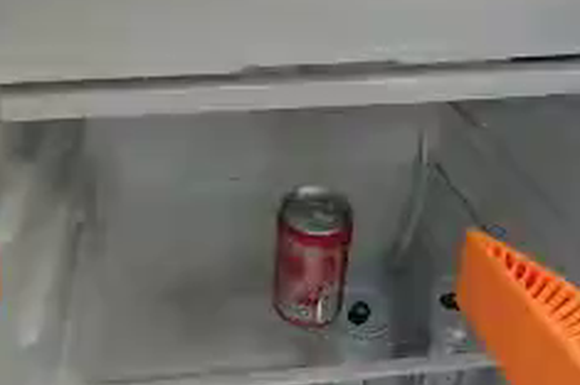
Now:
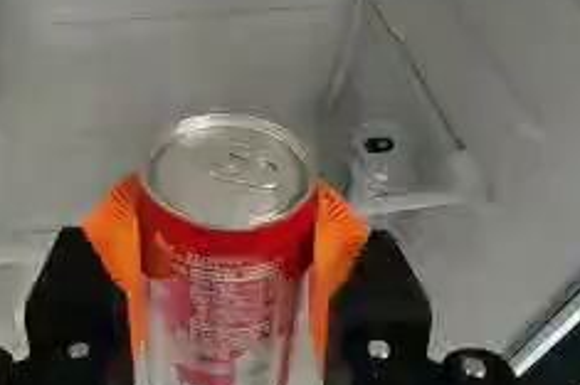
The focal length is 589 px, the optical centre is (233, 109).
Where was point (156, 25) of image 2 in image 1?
[241, 185]
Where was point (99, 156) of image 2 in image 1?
[183, 309]
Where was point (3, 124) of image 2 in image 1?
[100, 274]
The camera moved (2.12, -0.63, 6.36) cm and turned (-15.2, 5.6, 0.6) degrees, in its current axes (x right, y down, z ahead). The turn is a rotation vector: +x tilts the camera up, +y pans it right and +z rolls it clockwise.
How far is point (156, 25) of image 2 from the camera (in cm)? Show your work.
Match in image 1: (241, 185)
Lens distortion: small
With the camera's turn undone = (241, 185) rotated by (15.2, -5.6, -0.6) degrees = (183, 28)
Parallax in x = 183 - 156 = 27 px
Pixels from centre = 183 - 233 = -50 px
Depth = (focal length * move right - pixels from centre * move ahead) / parallax = (589 * 2.12 - (-50) * 6.36) / 27 = (1248.68 - (-318)) / 27 = 1566.68 / 27 = 58.0 cm
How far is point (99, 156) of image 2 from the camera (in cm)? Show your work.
Match in image 1: (183, 309)
Lens distortion: small
With the camera's turn undone = (183, 309) rotated by (15.2, -5.6, -0.6) degrees = (129, 148)
Parallax in x = 129 - 99 = 30 px
Pixels from centre = 129 - 233 = -104 px
Depth = (focal length * move right - pixels from centre * move ahead) / parallax = (589 * 2.12 - (-104) * 6.36) / 30 = (1248.68 - (-661.44)) / 30 = 1910.12 / 30 = 63.7 cm
